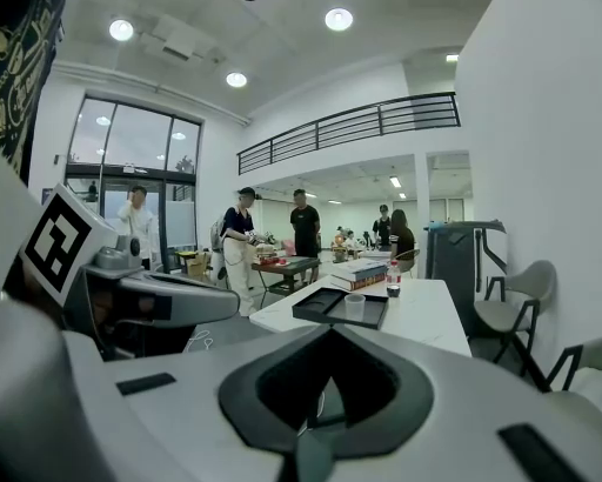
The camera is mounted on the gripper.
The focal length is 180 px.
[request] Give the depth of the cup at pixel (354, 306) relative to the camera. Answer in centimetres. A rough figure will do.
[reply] The estimated depth of the cup at pixel (354, 306) from the camera is 52 cm.
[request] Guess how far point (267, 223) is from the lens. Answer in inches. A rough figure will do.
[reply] In this image, the depth of point (267, 223) is roughly 262 in.
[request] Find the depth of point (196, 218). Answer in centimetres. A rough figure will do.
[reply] The distance from the camera to point (196, 218) is 514 cm.
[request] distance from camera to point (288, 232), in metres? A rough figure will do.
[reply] In camera coordinates, point (288, 232) has a depth of 7.14 m.
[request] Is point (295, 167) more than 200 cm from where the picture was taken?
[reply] yes
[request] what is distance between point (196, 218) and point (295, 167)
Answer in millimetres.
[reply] The vector from point (196, 218) to point (295, 167) has a length of 3325 mm.
